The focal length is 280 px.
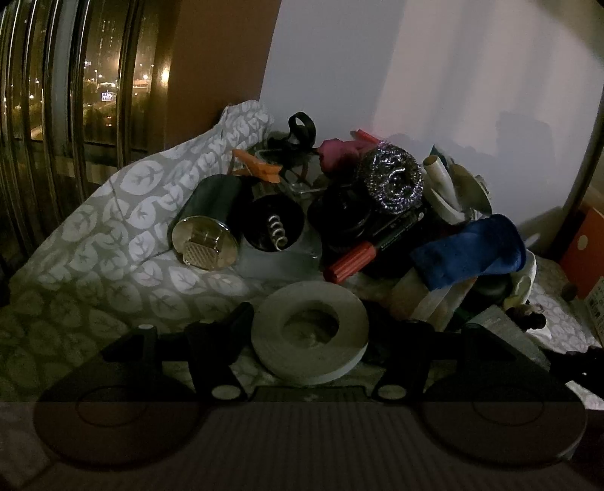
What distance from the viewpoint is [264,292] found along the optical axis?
16.0 cm

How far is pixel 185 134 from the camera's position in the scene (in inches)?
5.85

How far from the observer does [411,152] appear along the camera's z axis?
0.284 meters

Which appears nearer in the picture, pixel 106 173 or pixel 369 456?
pixel 369 456

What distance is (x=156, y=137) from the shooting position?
128 millimetres

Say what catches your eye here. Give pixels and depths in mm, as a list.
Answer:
- tape roll (310, 334): 131 mm
- spring (274, 227): 144 mm

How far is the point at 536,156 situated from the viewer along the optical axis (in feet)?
0.830

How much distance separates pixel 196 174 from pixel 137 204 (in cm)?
4.7

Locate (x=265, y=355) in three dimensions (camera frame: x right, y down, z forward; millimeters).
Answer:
(-20, 49, 115)

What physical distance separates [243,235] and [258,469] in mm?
135

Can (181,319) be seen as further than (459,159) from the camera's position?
No

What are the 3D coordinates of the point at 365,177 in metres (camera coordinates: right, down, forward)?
(0.035, -0.043, 0.171)

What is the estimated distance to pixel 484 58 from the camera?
20.8 centimetres

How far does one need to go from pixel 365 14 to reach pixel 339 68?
0.069 metres

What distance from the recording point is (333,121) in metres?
0.278

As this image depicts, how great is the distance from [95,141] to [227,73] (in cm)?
44.1

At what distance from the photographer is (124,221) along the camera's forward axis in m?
0.131

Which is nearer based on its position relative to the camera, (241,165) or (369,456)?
(369,456)
